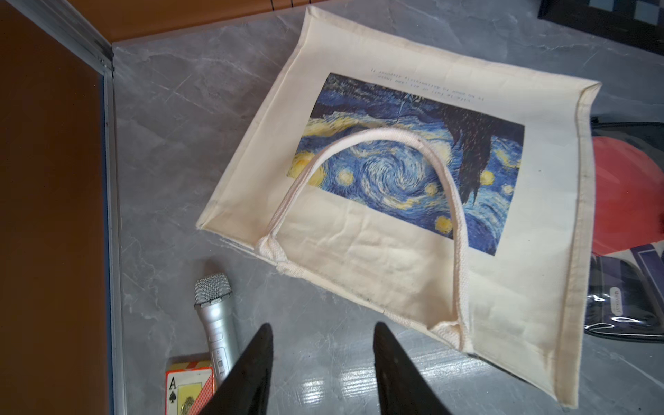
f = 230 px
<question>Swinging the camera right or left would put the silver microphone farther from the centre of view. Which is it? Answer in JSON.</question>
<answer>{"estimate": "right"}</answer>
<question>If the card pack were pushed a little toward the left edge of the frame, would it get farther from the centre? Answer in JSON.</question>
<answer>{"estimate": "yes"}</answer>
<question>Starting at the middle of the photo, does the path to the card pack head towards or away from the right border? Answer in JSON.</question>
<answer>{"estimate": "away from"}</answer>
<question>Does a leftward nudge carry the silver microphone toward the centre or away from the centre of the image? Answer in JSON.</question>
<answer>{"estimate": "away from the centre"}</answer>
